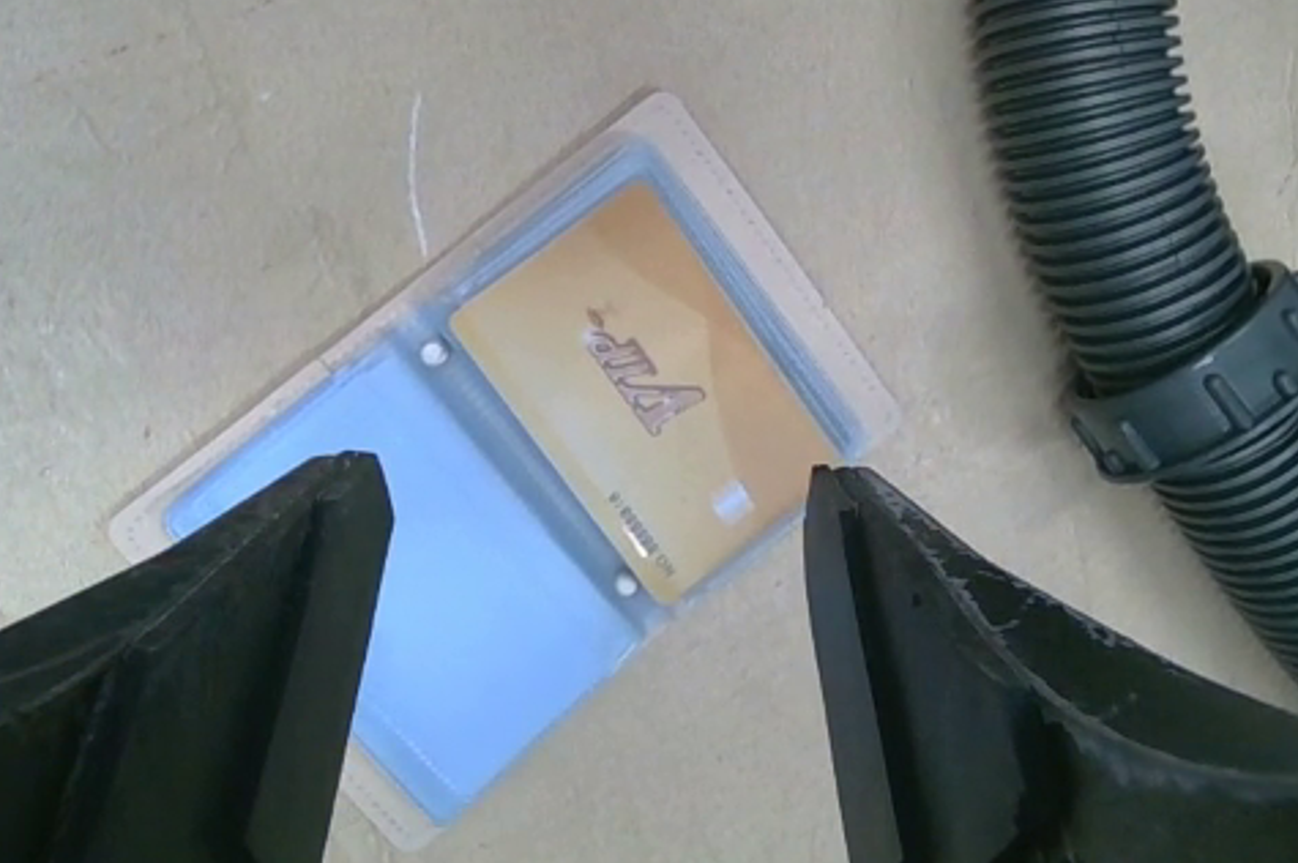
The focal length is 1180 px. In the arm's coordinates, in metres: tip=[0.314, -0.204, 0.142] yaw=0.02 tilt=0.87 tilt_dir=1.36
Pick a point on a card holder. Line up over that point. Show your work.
Card holder: pixel (591, 454)
Going straight down, the gripper lands at: (474, 393)
Gap right in the picture ≈ 0.027 m
Gap up in the picture ≈ -0.014 m
Picture right, in the arm's axes = (cos(yaw), sin(yaw)) = (cos(0.02), sin(0.02)) = (1.000, 0.020)
Picture up, in the arm's axes = (-sin(yaw), cos(yaw)) = (-0.020, 1.000)
Move = gap right × picture right + gap up × picture up = 0.027 × (1.000, 0.020) + (-0.014) × (-0.020, 1.000) = (0.027, -0.013) m
Target = tip + move = (0.314, -0.204) + (0.027, -0.013) = (0.341, -0.217) m
Distance to move = √(0.027² + (-0.013)²) = 0.030 m
Lined up already (within 0.02 m)? 0.030 ≥ 0.02, so no
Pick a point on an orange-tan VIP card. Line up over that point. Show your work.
Orange-tan VIP card: pixel (616, 350)
Going straight down, the gripper lands at: (474, 393)
Gap right in the picture ≈ 0.031 m
Gap up in the picture ≈ 0.010 m
Picture right, in the arm's axes = (cos(yaw), sin(yaw)) = (cos(0.02), sin(0.02)) = (1.000, 0.020)
Picture up, in the arm's axes = (-sin(yaw), cos(yaw)) = (-0.020, 1.000)
Move = gap right × picture right + gap up × picture up = 0.031 × (1.000, 0.020) + 0.010 × (-0.020, 1.000) = (0.031, 0.011) m
Target = tip + move = (0.314, -0.204) + (0.031, 0.011) = (0.345, -0.193) m
Distance to move = √(0.031² + 0.011²) = 0.033 m
Lined up already (within 0.02 m)? 0.033 ≥ 0.02, so no
